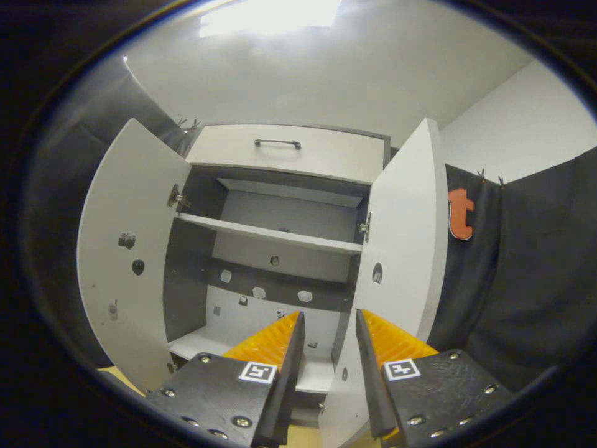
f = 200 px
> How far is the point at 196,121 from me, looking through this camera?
about 834 millimeters
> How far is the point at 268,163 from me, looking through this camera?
about 427 millimeters
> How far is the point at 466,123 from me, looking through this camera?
about 1232 millimeters
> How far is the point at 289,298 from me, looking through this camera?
about 632 millimeters
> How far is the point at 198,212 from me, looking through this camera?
about 554 millimeters
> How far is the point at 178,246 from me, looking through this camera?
about 481 millimeters
